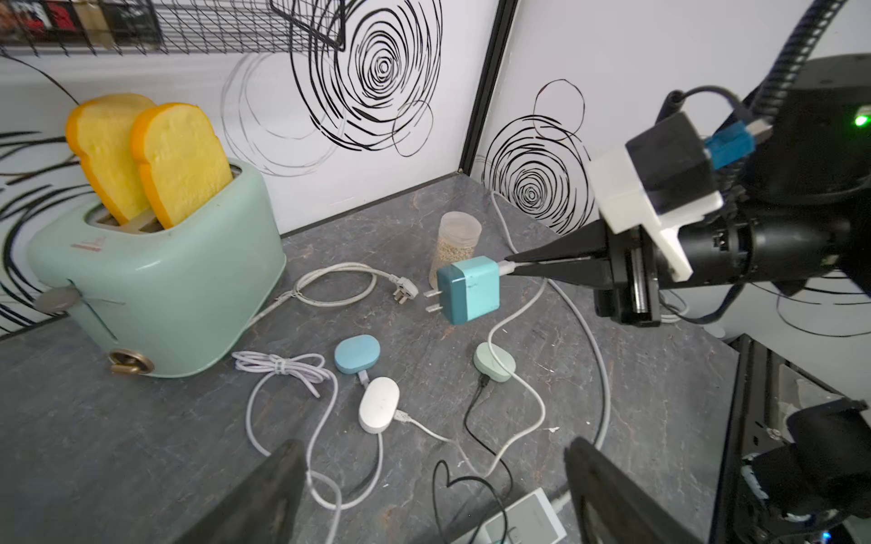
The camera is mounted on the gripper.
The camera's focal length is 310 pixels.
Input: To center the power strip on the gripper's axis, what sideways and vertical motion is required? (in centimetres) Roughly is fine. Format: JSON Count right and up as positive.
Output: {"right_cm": 10, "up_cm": -26}
